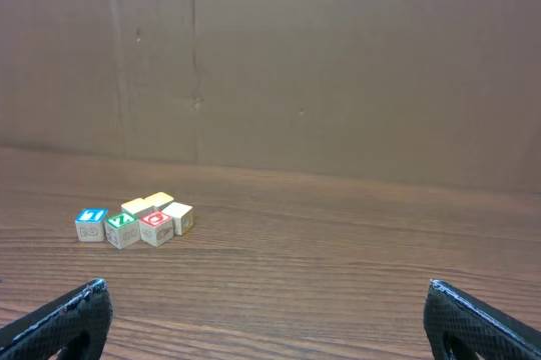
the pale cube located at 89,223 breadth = 1.3 in
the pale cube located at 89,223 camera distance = 15.5 in
